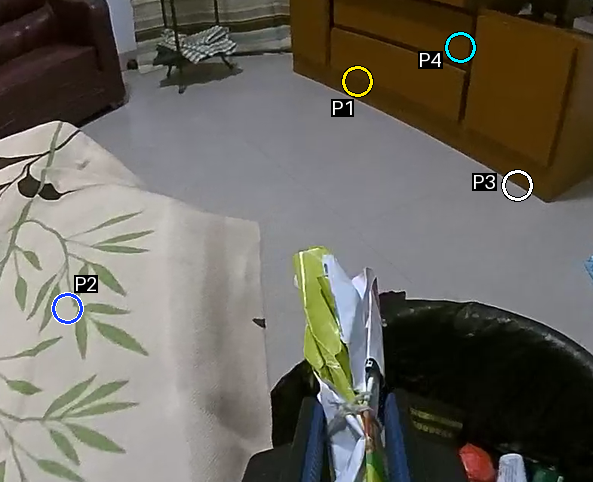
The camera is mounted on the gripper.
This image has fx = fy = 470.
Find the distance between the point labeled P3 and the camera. 1.3 meters
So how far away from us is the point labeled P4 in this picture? 1.2 meters
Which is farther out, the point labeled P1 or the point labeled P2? the point labeled P1
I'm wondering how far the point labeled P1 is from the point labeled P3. 0.8 meters
